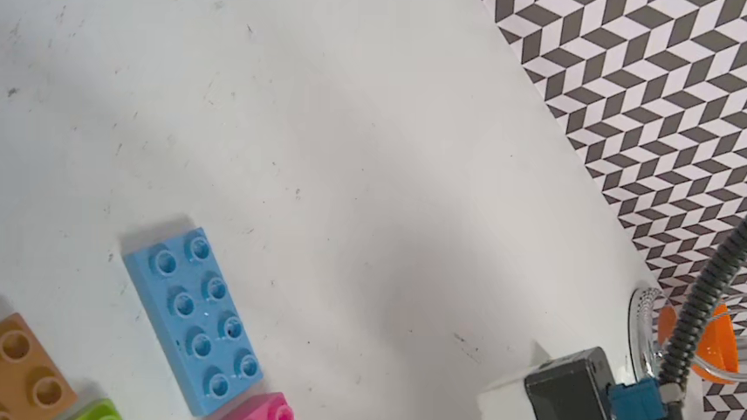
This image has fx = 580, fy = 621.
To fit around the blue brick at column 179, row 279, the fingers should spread 3.4 cm.
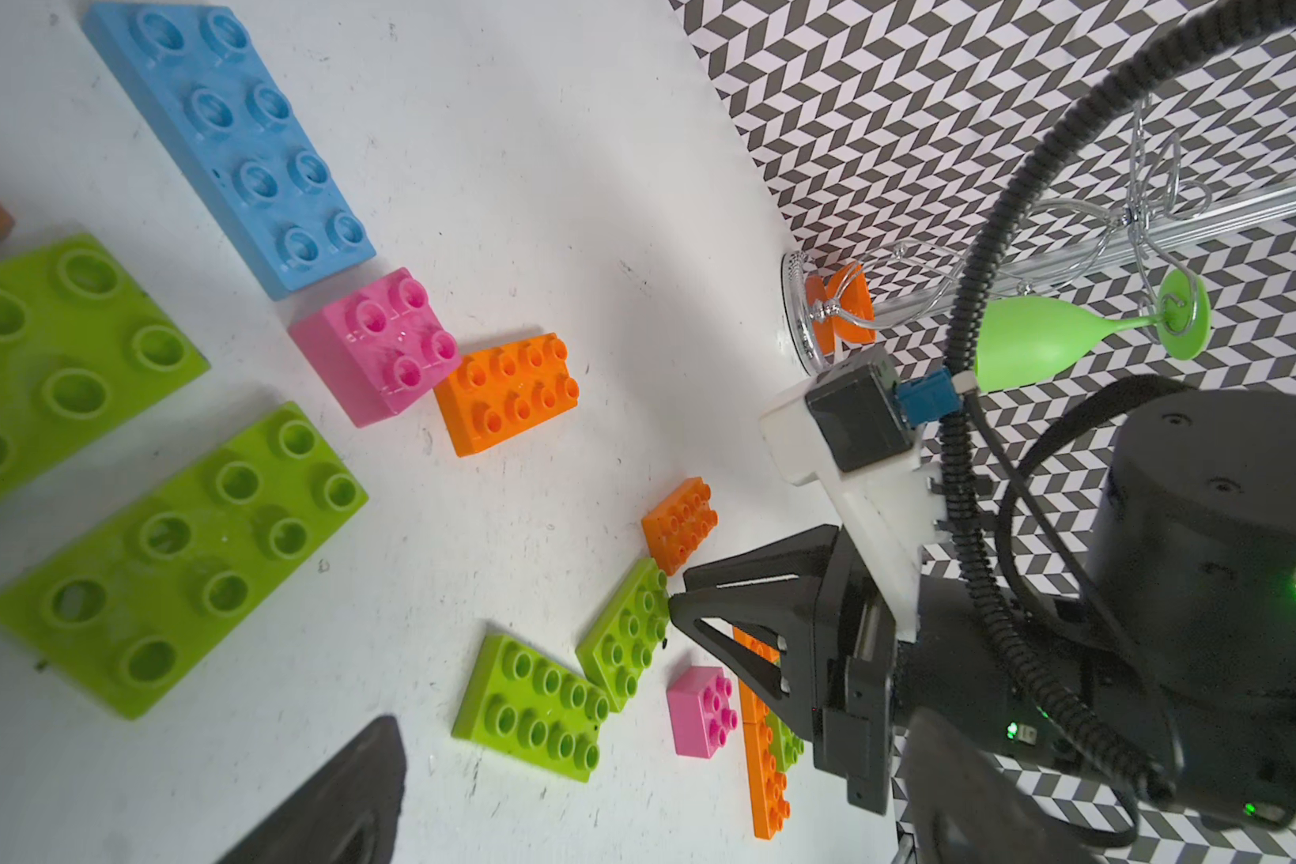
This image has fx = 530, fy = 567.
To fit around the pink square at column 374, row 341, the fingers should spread 3.7 cm.
